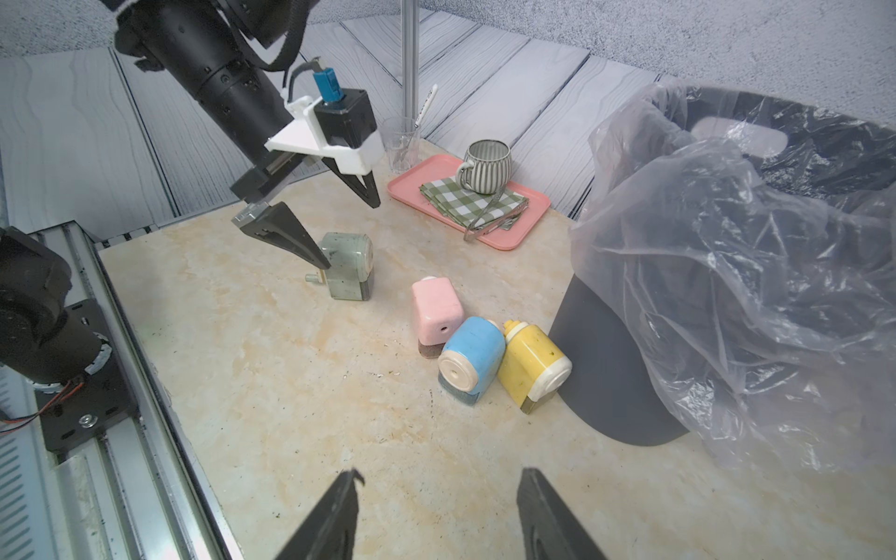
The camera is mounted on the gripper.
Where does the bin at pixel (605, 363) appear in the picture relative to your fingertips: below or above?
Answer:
above
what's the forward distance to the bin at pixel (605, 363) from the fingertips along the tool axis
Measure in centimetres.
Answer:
roughly 18.2 cm
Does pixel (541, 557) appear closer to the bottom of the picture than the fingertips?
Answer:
yes
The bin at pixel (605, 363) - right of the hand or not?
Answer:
yes
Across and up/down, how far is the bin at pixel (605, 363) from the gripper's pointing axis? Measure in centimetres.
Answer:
right: 15.5 cm, down: 9.9 cm
